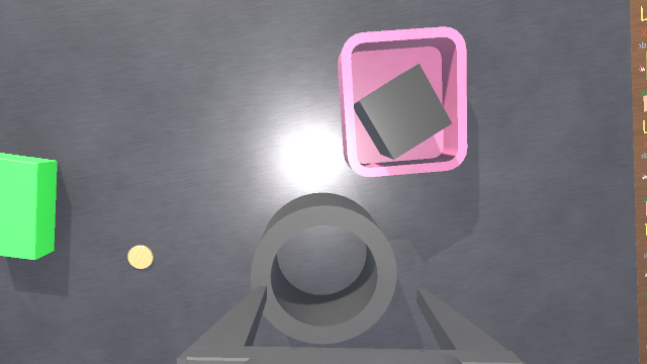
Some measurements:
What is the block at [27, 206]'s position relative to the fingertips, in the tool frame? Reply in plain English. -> To get to the block at [27, 206]: 0.227 metres left, 0.012 metres up and 0.113 metres forward.
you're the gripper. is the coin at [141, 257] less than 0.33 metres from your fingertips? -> yes
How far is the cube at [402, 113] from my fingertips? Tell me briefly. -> About 0.131 metres.
